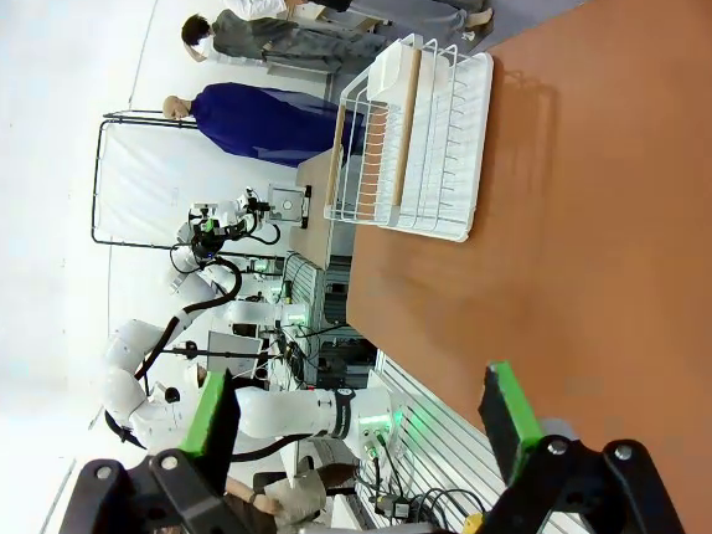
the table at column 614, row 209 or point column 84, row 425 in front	table at column 614, row 209
